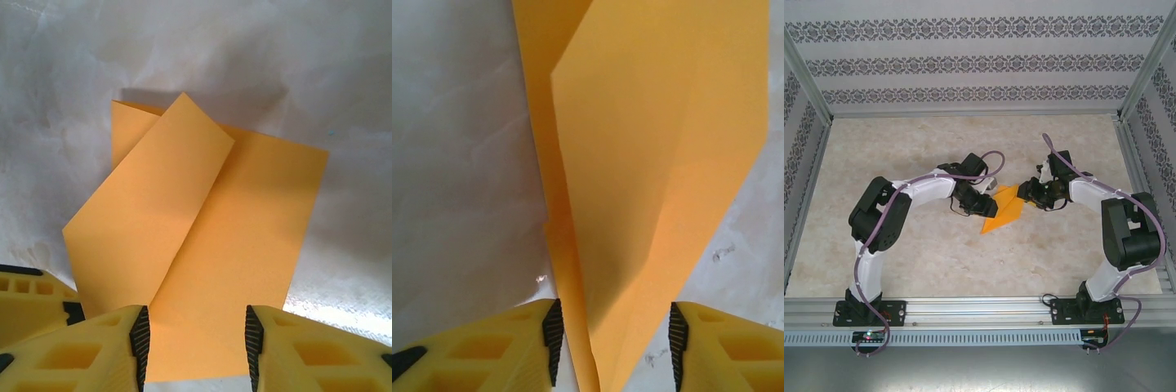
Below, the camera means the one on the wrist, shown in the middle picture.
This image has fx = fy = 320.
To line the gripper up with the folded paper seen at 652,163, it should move 1 centimetre right and 3 centimetres up.
